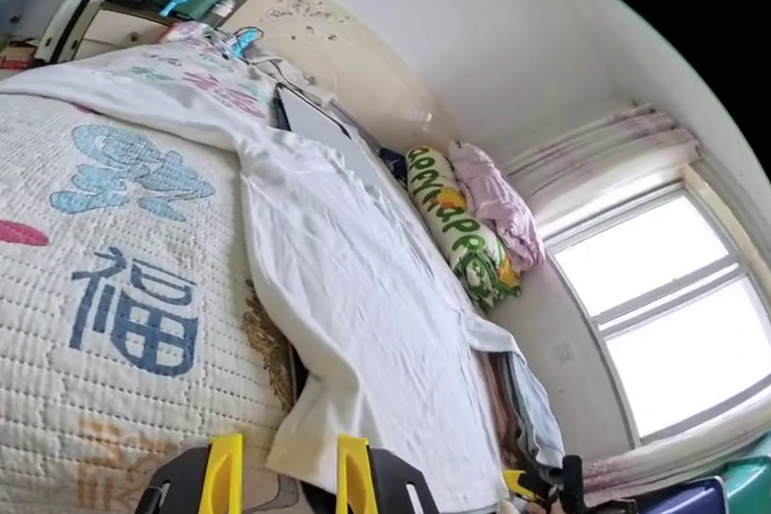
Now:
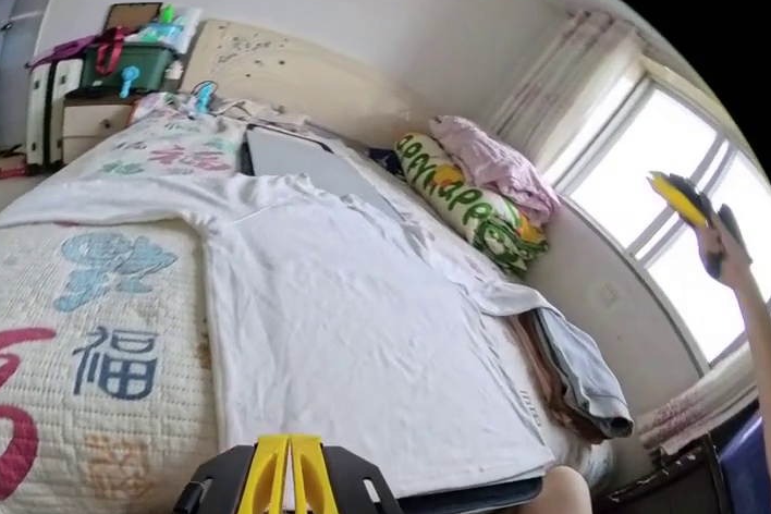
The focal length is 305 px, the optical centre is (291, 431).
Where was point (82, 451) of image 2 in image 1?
[72, 444]
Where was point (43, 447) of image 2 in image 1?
[5, 428]
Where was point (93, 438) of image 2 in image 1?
[94, 425]
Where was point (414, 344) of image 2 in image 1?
[428, 366]
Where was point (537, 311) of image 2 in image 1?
[508, 355]
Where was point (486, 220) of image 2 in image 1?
[474, 252]
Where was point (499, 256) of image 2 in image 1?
[473, 288]
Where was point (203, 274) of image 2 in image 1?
[242, 219]
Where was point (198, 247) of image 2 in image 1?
[237, 185]
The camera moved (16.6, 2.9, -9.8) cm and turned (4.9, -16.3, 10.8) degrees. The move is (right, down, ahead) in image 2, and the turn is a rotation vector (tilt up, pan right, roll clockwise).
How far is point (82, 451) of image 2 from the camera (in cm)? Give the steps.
Match in image 1: (72, 444)
Lens distortion: too large to triangulate
Depth ≈ 33.6 cm
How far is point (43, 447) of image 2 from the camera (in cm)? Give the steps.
Match in image 1: (5, 428)
Lens distortion: too large to triangulate
Depth ≈ 31.3 cm
